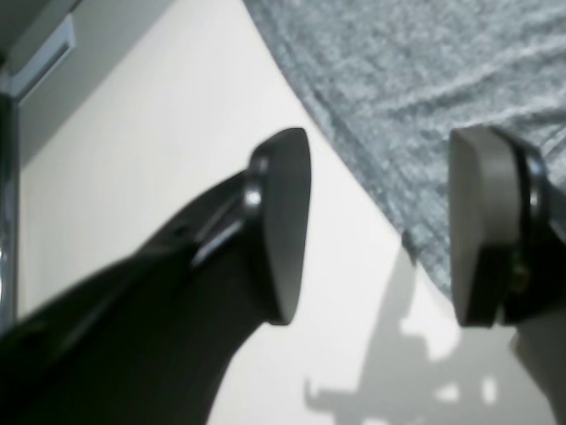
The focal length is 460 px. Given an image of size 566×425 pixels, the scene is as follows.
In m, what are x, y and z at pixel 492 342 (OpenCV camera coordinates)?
(0.101, 0.064, 0.211)

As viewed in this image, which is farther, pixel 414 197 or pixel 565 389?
pixel 414 197

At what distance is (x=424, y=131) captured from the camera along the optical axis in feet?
0.867

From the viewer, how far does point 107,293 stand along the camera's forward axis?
72 mm

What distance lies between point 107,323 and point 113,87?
51.8 cm

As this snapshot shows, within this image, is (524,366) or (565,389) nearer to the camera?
(565,389)

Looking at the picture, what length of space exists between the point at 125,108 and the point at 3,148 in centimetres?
21.8

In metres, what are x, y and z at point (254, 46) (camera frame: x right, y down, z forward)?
(-0.022, -0.140, 0.397)

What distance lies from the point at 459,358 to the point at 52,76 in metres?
0.620

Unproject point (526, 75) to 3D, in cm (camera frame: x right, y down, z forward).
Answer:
(13.2, -7.5, 22.8)

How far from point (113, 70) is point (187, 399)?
20.78 inches

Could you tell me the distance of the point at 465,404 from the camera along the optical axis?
0.699 feet

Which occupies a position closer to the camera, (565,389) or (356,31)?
(565,389)

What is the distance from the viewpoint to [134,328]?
0.237 ft

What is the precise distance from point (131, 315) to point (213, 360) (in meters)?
0.026

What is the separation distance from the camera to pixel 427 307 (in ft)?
0.781

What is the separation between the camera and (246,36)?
409 mm

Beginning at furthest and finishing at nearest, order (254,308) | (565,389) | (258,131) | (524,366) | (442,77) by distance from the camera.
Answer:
(258,131) → (442,77) → (524,366) → (254,308) → (565,389)

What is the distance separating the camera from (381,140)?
0.284 m

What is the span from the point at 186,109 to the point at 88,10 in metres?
0.296

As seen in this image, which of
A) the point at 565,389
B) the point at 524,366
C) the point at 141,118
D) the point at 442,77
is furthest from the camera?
the point at 141,118

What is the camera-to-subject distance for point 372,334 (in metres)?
0.257

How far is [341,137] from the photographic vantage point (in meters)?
0.307
